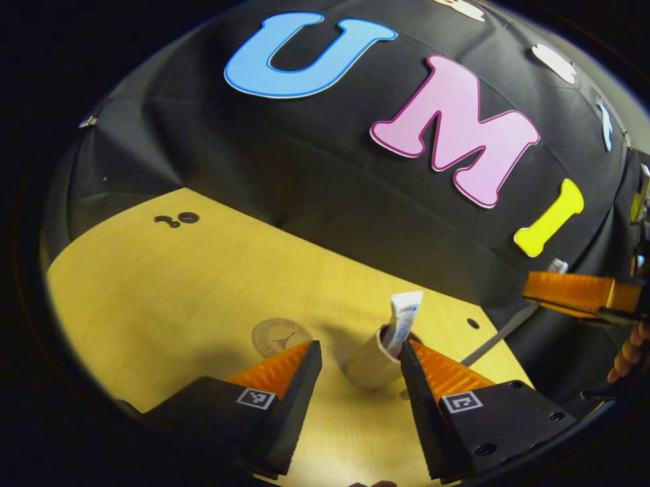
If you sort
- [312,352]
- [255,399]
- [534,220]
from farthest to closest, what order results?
1. [534,220]
2. [312,352]
3. [255,399]

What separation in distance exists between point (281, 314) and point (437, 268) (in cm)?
45.4

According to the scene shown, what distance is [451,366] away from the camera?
9.0 cm

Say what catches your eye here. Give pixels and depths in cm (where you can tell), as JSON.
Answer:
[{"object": "toothbrush", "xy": [517, 318]}, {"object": "worktop", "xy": [157, 285]}, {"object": "cup", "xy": [372, 359], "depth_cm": 22.8}, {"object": "round coaster", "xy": [281, 335], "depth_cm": 28.5}]

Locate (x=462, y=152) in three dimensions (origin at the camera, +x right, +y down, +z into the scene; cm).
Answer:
(28.0, -22.6, 35.4)

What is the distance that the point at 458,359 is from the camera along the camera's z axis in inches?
13.69

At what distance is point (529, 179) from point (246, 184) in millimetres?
722

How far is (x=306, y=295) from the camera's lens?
390 millimetres

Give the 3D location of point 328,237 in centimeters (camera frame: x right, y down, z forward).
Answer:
(0.9, -1.9, 55.5)

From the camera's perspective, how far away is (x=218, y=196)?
1.782ft

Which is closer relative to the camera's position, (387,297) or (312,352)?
(312,352)

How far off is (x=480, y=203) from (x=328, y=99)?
1.419ft

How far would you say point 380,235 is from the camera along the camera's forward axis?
52.2cm

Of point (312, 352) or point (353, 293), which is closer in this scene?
point (312, 352)

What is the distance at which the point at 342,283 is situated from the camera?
473mm

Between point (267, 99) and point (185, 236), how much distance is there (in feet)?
1.185

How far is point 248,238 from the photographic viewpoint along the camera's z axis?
0.482 m

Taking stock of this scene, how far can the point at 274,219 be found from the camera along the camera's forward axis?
0.555 m
